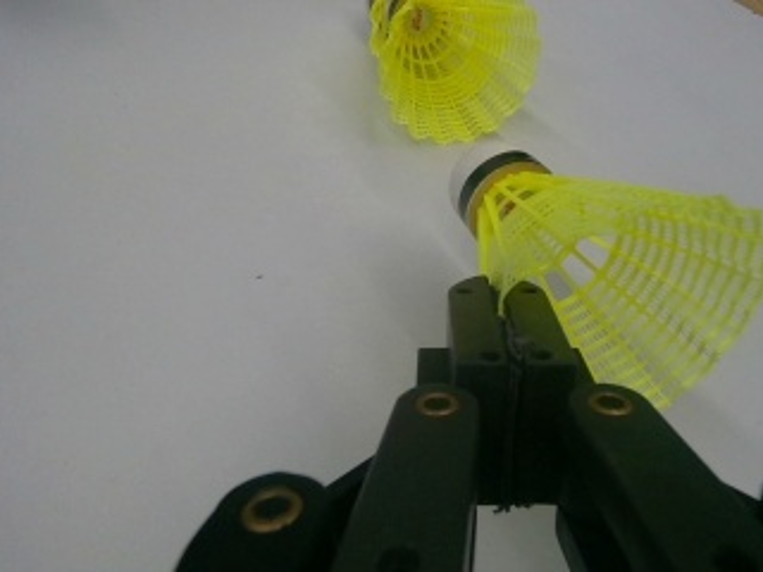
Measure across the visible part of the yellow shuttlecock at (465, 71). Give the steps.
True span ≈ 6.3 cm
Endpoints: (380, 71), (535, 71)
Span in pixels = 535 - 380 = 155 px
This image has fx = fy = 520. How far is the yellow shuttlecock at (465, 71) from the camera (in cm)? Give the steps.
Depth = focal length · true span / span in pixels = 520 · 6.3 / 155 = 21.1 cm
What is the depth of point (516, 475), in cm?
7.9
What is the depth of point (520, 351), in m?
0.08
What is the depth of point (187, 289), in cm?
15.9
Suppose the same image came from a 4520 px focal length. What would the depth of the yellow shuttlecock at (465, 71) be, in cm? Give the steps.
Depth = focal length · true span / span in pixels = 4520 · 6.3 / 155 = 183.7 cm
